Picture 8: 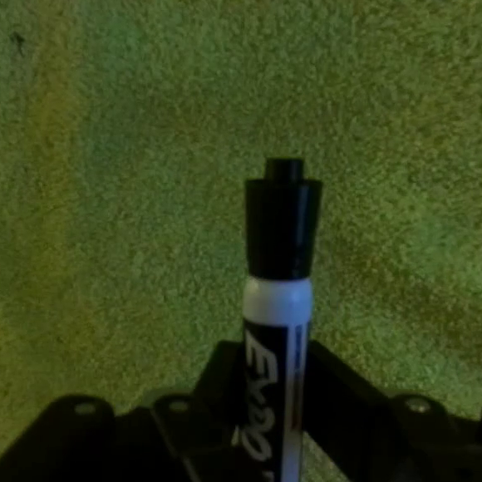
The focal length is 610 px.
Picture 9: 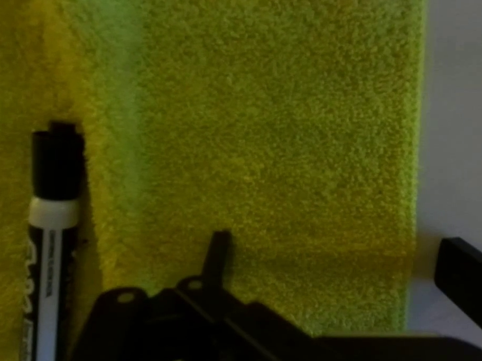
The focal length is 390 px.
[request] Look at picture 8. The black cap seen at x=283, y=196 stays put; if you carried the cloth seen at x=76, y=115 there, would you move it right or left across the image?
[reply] right
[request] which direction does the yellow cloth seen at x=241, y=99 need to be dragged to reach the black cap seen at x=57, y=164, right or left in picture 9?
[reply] left
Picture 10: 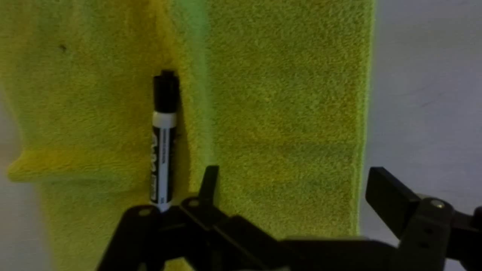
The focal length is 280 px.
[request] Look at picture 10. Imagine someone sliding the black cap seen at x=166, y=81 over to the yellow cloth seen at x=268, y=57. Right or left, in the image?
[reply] right
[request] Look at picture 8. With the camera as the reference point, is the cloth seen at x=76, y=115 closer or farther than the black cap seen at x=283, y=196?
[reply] farther
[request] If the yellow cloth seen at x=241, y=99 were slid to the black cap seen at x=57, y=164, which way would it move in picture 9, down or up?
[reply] down
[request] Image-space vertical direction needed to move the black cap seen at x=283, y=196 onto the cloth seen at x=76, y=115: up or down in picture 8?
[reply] up
